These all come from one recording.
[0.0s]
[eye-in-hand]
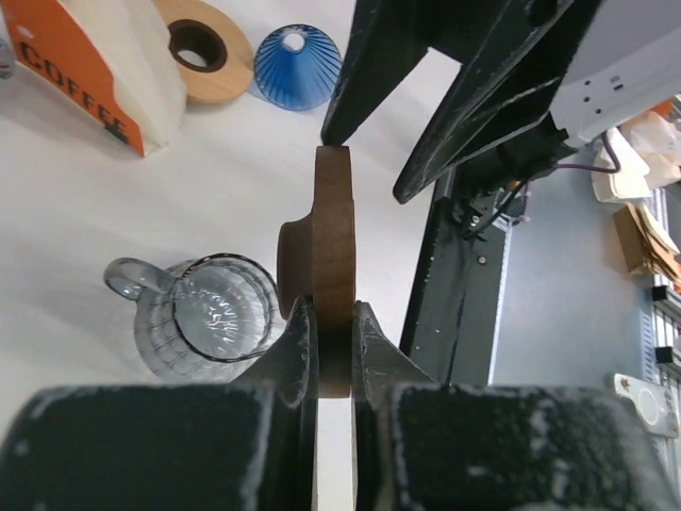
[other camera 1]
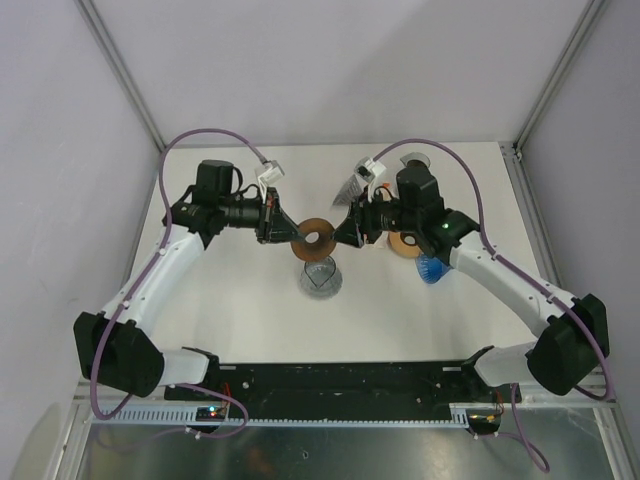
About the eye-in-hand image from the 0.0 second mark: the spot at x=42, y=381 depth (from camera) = 30.1cm
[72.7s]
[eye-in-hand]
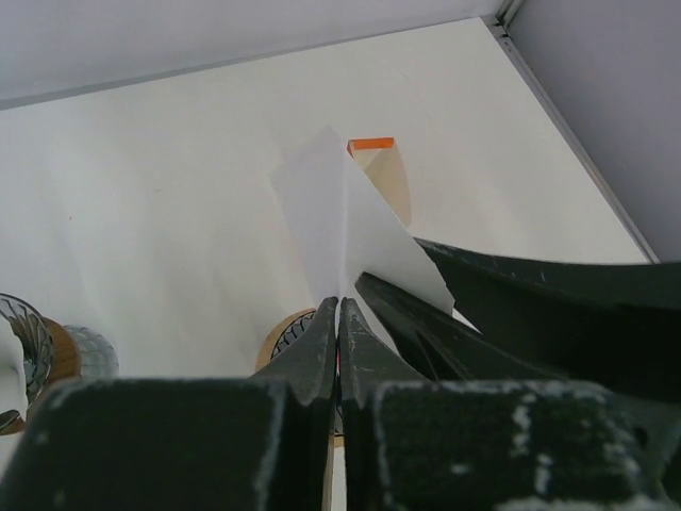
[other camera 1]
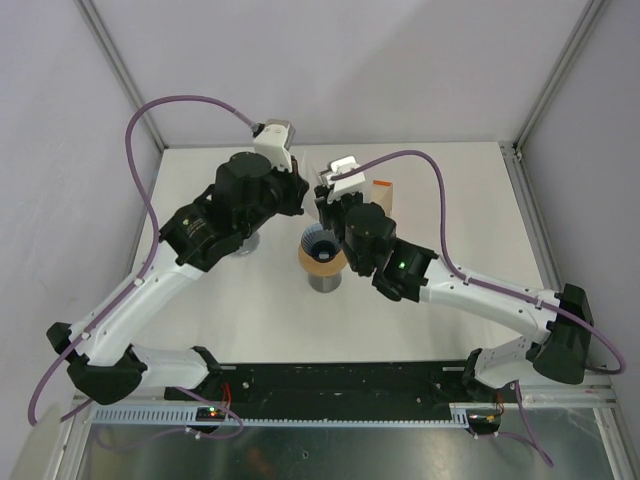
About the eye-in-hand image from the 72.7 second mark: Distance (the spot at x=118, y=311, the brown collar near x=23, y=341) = 17.7cm
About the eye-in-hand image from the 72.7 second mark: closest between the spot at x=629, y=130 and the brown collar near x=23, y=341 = the brown collar near x=23, y=341
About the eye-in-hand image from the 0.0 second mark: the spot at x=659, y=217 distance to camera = 88.5cm
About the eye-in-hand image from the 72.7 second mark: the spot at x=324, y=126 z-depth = 62.6cm
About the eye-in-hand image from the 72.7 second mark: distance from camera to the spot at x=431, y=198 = 61.8cm
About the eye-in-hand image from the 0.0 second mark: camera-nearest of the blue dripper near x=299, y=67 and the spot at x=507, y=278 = the blue dripper near x=299, y=67
